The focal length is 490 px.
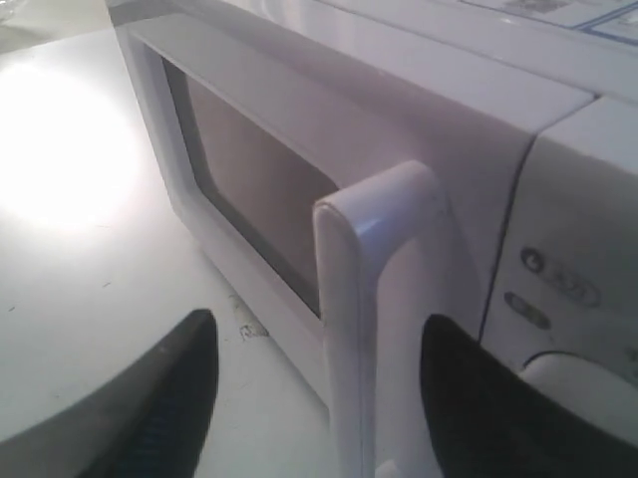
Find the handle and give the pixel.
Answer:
(364,329)

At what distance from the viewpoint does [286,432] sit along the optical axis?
31.1cm

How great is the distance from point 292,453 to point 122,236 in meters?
0.271

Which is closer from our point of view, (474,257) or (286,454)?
(474,257)

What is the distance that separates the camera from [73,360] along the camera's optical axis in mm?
362

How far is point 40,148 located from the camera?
0.608m

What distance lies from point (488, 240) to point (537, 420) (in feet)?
0.175

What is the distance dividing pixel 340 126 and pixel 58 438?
0.385 ft

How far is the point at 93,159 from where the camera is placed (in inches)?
22.81

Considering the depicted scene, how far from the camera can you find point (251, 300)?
361mm

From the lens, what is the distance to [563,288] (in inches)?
4.26

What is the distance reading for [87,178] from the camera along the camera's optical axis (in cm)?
55.0

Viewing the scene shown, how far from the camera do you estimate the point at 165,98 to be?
364 millimetres

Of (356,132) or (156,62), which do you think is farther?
(156,62)

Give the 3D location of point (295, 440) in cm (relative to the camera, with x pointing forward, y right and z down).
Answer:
(30.6, -1.4, 13.8)

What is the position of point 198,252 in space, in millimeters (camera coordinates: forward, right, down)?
(448, -108, 32)

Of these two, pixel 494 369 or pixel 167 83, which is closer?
pixel 494 369

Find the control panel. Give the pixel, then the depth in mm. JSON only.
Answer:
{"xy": [577, 288], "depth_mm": 105}

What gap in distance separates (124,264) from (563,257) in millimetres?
403
